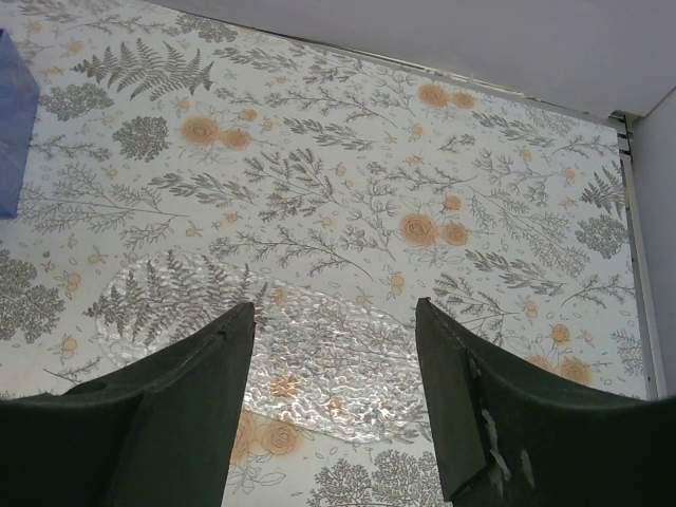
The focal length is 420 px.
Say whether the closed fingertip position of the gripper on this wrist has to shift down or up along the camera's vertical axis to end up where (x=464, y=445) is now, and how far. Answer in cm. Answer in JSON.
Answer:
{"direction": "down", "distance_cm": 2.3}

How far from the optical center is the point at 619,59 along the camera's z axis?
513 millimetres

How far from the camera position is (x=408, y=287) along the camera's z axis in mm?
408

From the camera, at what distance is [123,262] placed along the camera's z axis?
14.98 inches

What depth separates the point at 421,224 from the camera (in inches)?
17.41

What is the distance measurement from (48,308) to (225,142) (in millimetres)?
236

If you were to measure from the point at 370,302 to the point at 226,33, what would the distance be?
39.7cm

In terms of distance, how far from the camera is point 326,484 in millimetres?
325

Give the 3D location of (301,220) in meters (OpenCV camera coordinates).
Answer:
(-0.038, -0.039, 0.424)

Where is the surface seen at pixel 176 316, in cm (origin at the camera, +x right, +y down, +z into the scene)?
(-14.3, 5.1, 36.6)

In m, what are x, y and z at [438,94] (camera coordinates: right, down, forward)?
(0.129, -0.210, 0.532)

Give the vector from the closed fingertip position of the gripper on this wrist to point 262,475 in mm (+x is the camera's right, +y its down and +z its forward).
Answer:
(-58, 151, 173)

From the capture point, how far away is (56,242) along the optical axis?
0.380 m

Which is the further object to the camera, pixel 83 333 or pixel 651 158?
pixel 651 158

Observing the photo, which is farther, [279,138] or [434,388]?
[279,138]

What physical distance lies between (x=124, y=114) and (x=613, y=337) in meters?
0.567

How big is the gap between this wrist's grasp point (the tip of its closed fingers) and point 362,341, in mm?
237

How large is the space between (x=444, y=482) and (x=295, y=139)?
0.414 m

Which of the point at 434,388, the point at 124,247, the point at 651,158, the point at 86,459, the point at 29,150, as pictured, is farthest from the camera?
the point at 651,158

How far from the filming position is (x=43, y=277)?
365 mm

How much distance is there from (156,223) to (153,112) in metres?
0.144

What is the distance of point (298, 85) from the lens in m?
0.506

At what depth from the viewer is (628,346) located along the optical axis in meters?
0.413

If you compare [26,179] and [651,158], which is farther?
[651,158]

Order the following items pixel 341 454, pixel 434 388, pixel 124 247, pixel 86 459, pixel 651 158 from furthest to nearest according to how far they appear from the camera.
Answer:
pixel 651 158, pixel 124 247, pixel 341 454, pixel 434 388, pixel 86 459

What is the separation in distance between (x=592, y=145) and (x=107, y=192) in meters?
0.575

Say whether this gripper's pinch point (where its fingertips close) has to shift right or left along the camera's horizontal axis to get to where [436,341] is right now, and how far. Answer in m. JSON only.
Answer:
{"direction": "right", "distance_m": 0.029}
